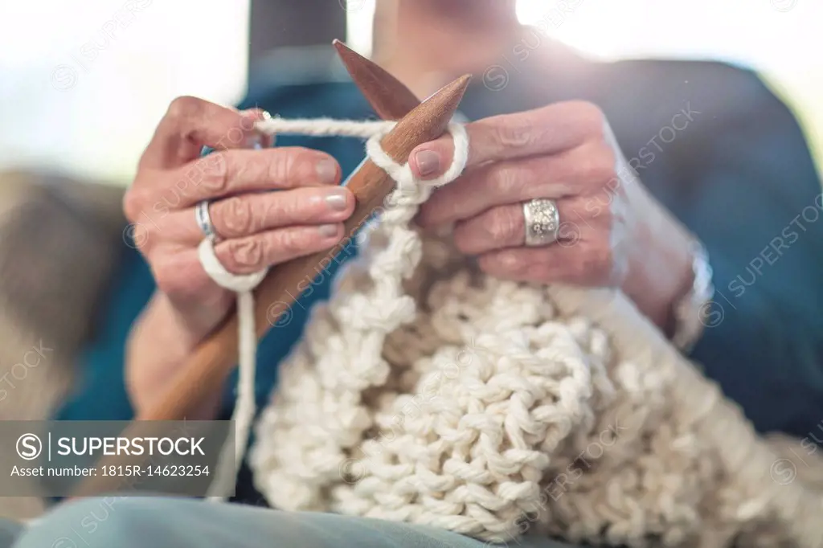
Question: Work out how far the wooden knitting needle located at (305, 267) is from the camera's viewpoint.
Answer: 424 millimetres

